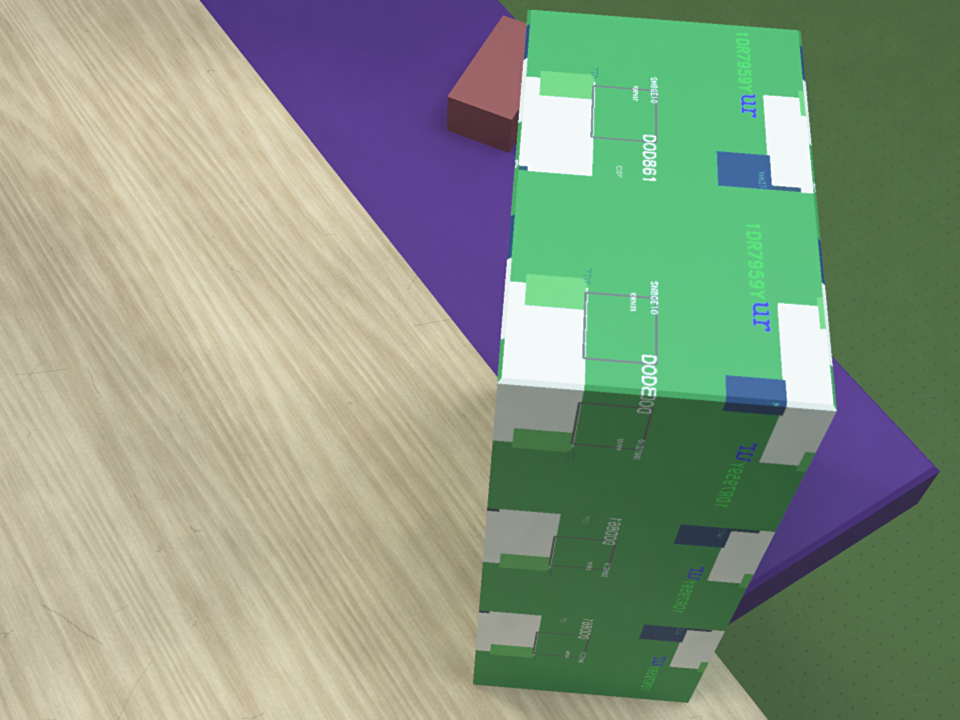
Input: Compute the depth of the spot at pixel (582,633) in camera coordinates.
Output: Approximately 32.4 cm.
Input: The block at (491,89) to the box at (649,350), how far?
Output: ~26.2 cm
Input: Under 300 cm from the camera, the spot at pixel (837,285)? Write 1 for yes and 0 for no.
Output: 1
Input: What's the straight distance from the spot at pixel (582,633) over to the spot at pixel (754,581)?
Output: Roughly 8.5 cm.
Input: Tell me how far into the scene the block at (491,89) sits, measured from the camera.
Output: Looks like 47.5 cm.
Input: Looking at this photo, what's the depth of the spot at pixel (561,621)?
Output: It's 31.9 cm away.
